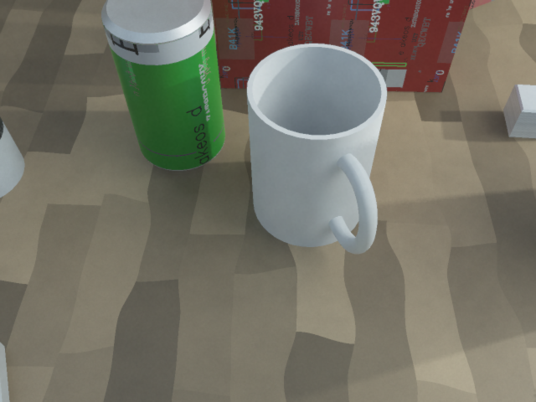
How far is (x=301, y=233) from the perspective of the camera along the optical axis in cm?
35.7

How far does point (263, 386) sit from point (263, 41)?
0.826 ft

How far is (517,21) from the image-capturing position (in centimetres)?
51.1

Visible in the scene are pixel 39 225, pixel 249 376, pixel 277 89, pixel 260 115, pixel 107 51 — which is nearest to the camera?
pixel 260 115

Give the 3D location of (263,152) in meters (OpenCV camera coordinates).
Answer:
(-0.003, -0.028, 0.313)

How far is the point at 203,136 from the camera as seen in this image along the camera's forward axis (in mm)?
386

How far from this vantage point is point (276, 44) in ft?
1.389

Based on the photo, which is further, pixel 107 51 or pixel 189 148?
pixel 107 51

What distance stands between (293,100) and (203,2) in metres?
0.083

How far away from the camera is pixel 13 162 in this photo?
0.396 meters

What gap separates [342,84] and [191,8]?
102mm

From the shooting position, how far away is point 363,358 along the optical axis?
32.4 centimetres

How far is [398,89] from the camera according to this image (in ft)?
1.491

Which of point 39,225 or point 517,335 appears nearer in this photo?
point 517,335

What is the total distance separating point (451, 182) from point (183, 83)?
0.204 m

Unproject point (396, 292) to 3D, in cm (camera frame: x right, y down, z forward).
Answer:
(8.1, 5.8, 34.9)

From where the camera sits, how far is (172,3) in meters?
0.328

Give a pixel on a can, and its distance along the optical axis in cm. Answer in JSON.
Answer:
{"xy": [168, 78], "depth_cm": 33.4}
